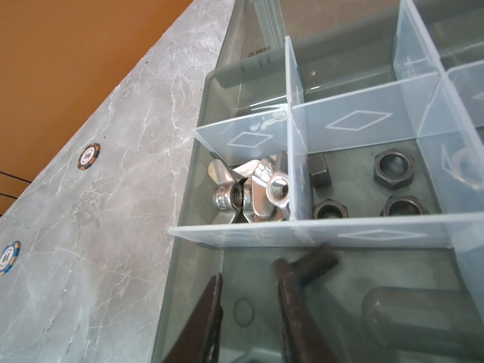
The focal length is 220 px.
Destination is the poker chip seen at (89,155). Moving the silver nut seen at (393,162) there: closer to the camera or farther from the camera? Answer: Farther.
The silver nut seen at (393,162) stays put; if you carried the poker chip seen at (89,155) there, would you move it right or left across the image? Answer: Right.
